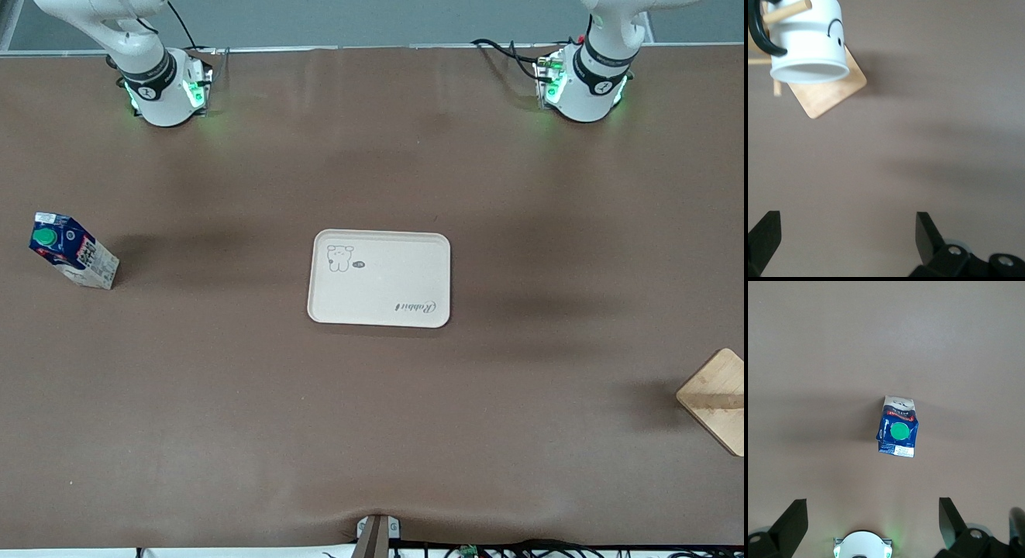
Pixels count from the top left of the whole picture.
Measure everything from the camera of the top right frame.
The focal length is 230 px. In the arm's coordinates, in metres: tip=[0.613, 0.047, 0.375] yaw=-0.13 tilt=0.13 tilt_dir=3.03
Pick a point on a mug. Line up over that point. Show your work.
Mug: at (809, 40)
Spot straight below the gripper: (879, 148)
Gap right in the picture ≈ -0.055 m
Gap up in the picture ≈ 0.157 m
Picture right, in the arm's axes = (cos(yaw), sin(yaw)) = (cos(-0.13), sin(-0.13)) = (0.992, -0.130)
Picture up, in the arm's axes = (-sin(yaw), cos(yaw)) = (0.130, 0.992)
Move = gap right * picture right + gap up * picture up = -0.055 * (0.992, -0.130) + 0.157 * (0.130, 0.992) = (-0.034, 0.163) m
Target = tip + move = (0.613, 0.047) + (-0.034, 0.163) = (0.579, 0.210) m
Distance to move = sqrt((-0.034)^2 + 0.163^2) = 0.167 m
Lined up before moving (within 0.02 m)? 0.167 >= 0.02, so no
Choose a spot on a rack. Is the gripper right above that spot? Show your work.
Rack: at (826, 93)
Spot straight below the gripper: (879, 148)
Gap right in the picture ≈ -0.119 m
Gap up in the picture ≈ 0.131 m
Picture right, in the arm's axes = (cos(yaw), sin(yaw)) = (cos(-0.13), sin(-0.13)) = (0.992, -0.130)
Picture up, in the arm's axes = (-sin(yaw), cos(yaw)) = (0.130, 0.992)
Move = gap right * picture right + gap up * picture up = -0.119 * (0.992, -0.130) + 0.131 * (0.130, 0.992) = (-0.101, 0.145) m
Target = tip + move = (0.613, 0.047) + (-0.101, 0.145) = (0.512, 0.192) m
Distance to move = sqrt((-0.101)^2 + 0.145^2) = 0.177 m
Lined up (within 0.02 m)? 0.177 >= 0.02, so no
